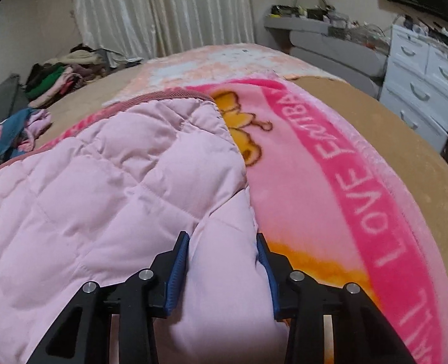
pixel (355, 144) depth value - 8.8 inches
pixel (381, 236) z distance from camera - 5.3 inches
pixel (251, 70) or pixel (125, 76) in front - pixel (251, 70)
pixel (204, 170) vs pixel (200, 76) farther - pixel (200, 76)
